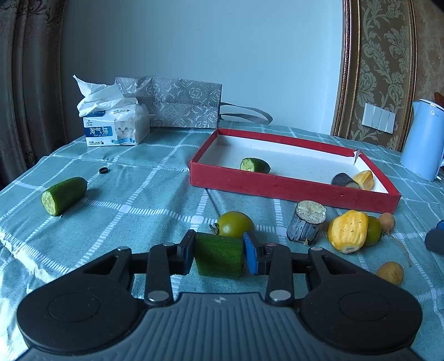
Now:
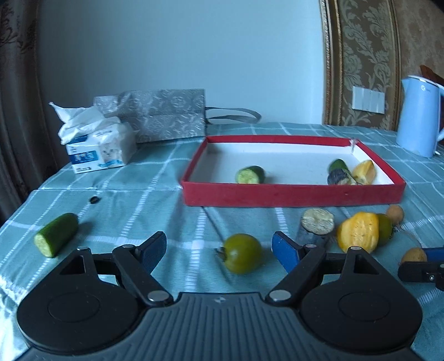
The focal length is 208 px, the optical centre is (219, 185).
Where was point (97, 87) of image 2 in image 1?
[117, 70]
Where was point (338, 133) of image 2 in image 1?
[343, 144]
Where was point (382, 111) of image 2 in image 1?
[391, 131]
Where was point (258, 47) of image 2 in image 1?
[279, 53]
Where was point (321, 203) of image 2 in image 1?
[317, 200]
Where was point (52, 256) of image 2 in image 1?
[56, 214]
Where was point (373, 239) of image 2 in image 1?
[361, 236]
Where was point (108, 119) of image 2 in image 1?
[127, 99]
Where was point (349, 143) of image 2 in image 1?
[352, 154]
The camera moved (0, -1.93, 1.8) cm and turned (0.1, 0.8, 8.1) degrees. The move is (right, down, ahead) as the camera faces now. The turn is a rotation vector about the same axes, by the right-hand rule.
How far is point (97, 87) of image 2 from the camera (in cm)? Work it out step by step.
Match in image 1: (117, 70)
Lens distortion: too large to triangulate
Depth by eye ≈ 69.3 cm
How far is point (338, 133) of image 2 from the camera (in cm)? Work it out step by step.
Match in image 1: (343, 144)
Lens distortion: too large to triangulate
Depth by eye ≈ 52.1 cm
